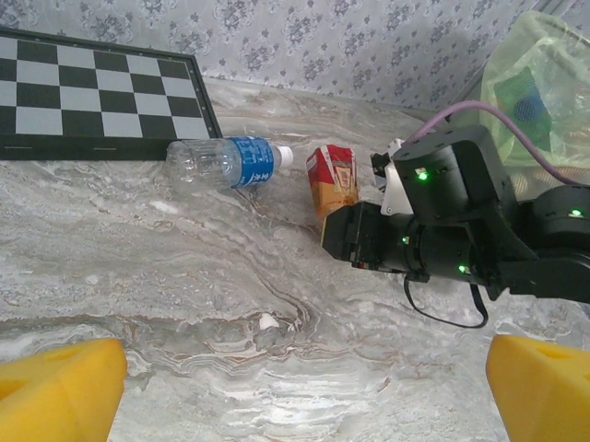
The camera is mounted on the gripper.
- sensor-to-orange bottle near [334, 180] distance: 47 centimeters.
- point [310, 419] observed depth: 35 centimeters.
- point [290, 158] depth value: 50 centimeters.
- point [139, 42] z distance from camera: 54 centimeters.
- farther from camera (point [495, 331] vs point [395, 331]): Point [495, 331].
- range offset point [575, 32] behind point [440, 204]: 29 centimeters.
- the orange bottle near [334, 180] / point [440, 204] distance: 21 centimeters.
